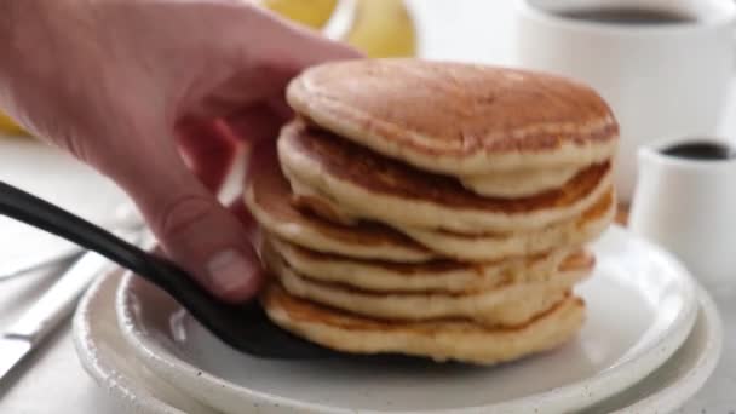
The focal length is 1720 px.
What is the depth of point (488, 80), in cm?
55.9
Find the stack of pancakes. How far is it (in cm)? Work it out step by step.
Pixel: (435, 208)
Opposite edges: (268, 230), (609, 187)
Apparent span = sqrt((609 - 268)**2 + (230 - 187)**2) = 344 px
Physical span ~ 10.8 cm
Distance from the camera = focal length * physical span / apparent span = 1720 * 10.8 / 344 = 54.0 cm
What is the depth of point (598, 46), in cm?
74.7
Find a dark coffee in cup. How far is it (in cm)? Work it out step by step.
Pixel: (628, 16)
Opposite edges: (559, 13), (695, 18)
Apparent span = sqrt((695 - 559)**2 + (18 - 13)**2) = 136 px
Physical span ~ 6.3 cm
Distance from the camera = focal length * physical span / apparent span = 1720 * 6.3 / 136 = 79.7 cm
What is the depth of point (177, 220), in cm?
58.1
